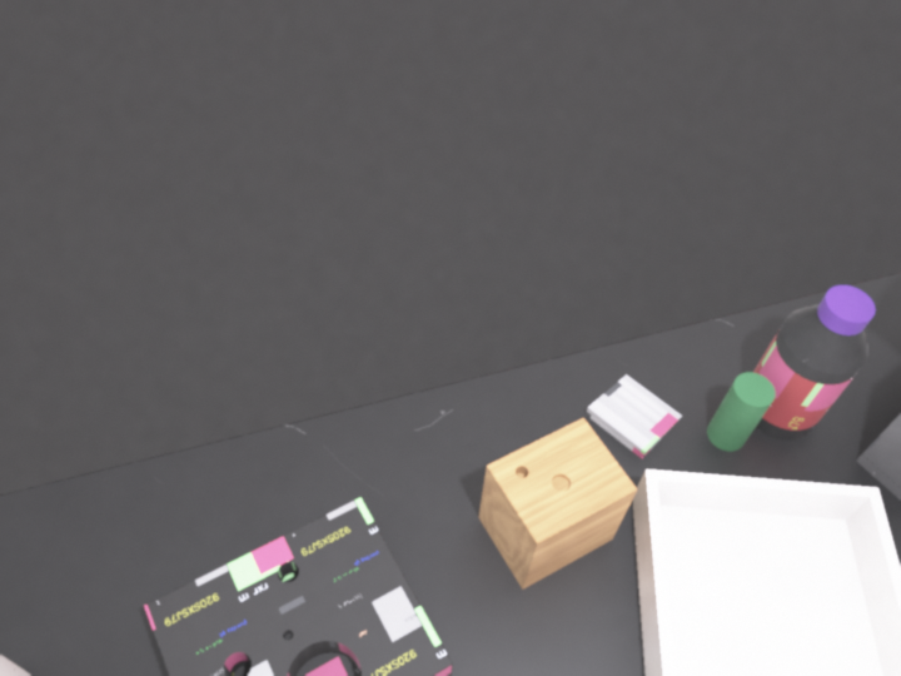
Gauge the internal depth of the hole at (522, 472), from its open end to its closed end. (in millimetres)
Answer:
about 10 mm
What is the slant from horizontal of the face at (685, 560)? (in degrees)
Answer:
about 0 deg
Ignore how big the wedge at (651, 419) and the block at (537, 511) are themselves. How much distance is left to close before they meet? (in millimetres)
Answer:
about 48 mm
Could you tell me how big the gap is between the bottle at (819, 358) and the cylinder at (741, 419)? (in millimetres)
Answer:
about 9 mm
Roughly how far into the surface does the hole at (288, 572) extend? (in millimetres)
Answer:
about 20 mm
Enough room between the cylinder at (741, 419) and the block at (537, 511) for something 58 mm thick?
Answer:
yes
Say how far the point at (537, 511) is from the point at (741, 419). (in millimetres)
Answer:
about 174 mm
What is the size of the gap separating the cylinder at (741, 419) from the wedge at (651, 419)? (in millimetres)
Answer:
about 20 mm
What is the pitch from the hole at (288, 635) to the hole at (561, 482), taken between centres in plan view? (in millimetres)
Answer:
about 175 mm
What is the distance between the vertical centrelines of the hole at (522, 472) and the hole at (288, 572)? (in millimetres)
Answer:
about 146 mm
